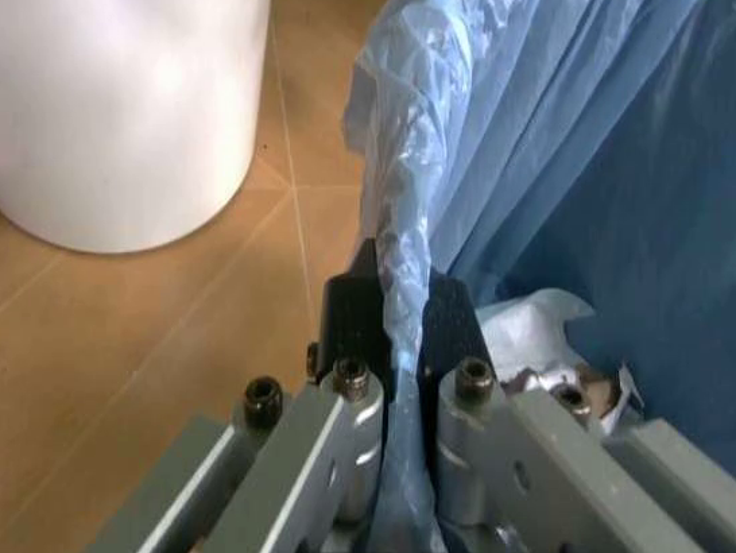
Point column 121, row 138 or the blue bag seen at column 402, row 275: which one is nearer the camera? The blue bag seen at column 402, row 275.
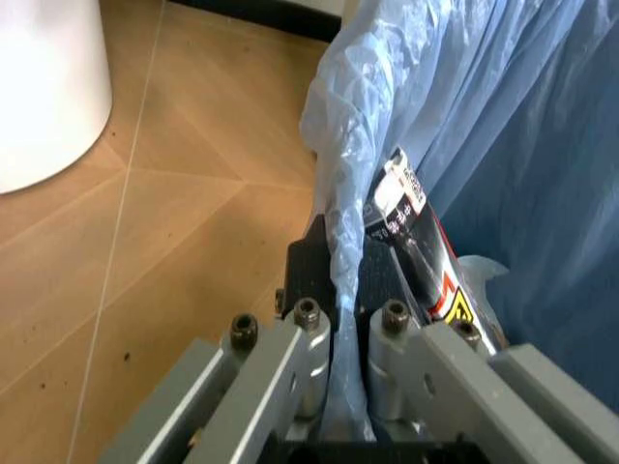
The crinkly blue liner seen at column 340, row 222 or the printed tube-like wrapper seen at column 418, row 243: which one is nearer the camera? The crinkly blue liner.
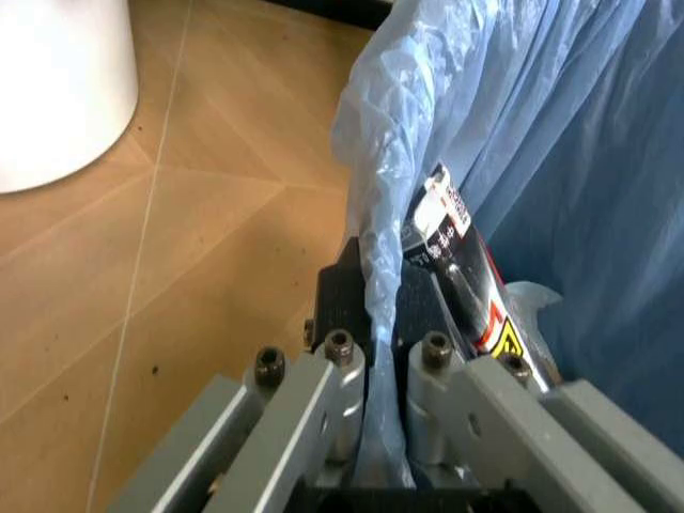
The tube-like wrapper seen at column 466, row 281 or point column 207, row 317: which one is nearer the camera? The tube-like wrapper seen at column 466, row 281.
